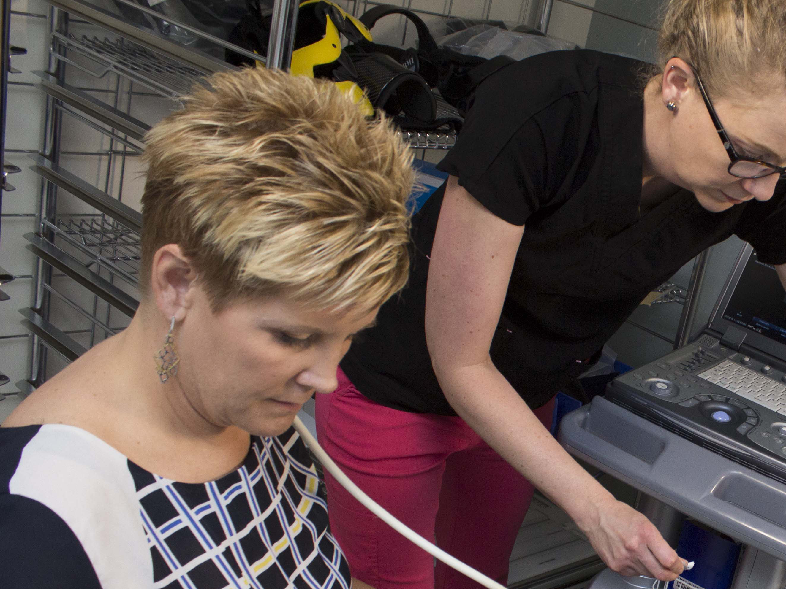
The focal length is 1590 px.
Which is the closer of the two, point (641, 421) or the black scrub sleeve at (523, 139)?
Going with the black scrub sleeve at (523, 139).

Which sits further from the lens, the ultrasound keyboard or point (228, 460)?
The ultrasound keyboard.

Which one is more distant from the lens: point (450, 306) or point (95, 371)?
point (450, 306)

